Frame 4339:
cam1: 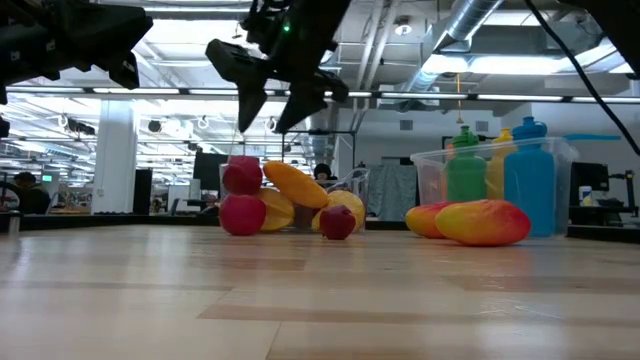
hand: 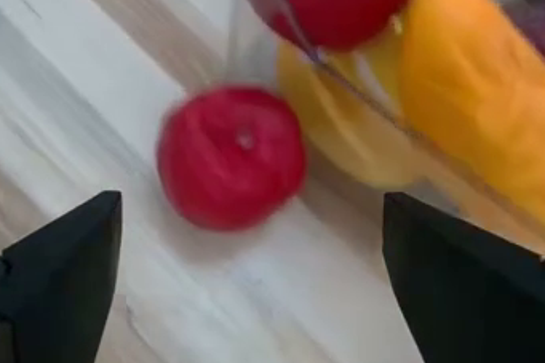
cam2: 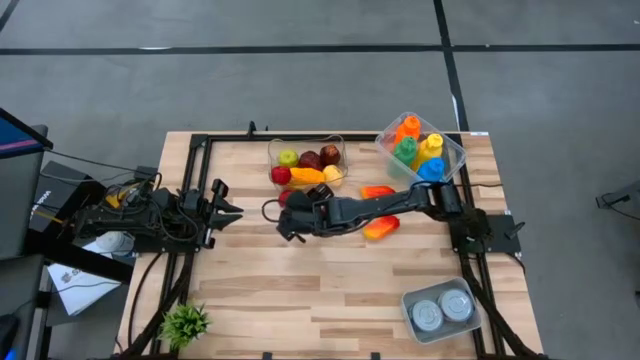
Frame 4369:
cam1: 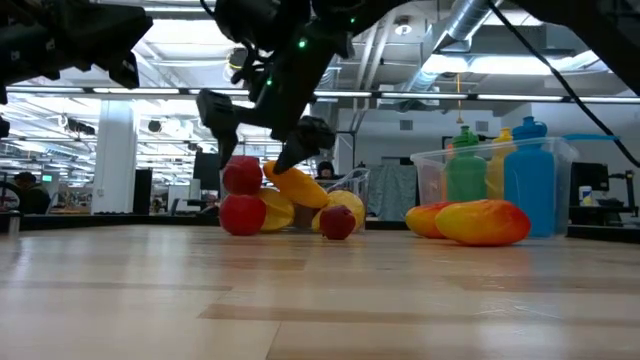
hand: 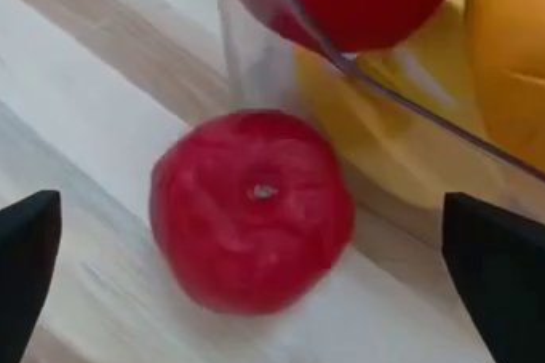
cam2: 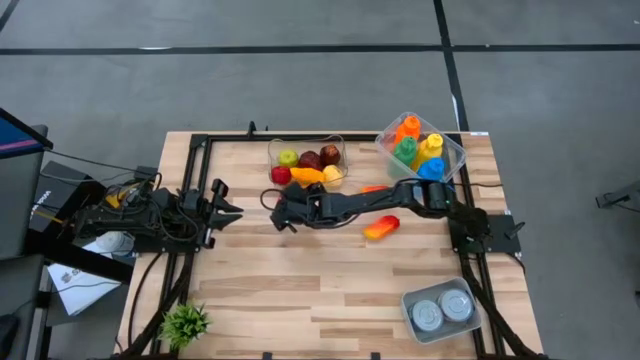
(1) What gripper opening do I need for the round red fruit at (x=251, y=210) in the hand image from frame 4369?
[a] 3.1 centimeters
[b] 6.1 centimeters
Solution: [b]
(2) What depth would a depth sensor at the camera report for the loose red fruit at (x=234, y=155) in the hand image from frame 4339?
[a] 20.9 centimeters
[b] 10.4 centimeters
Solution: [a]
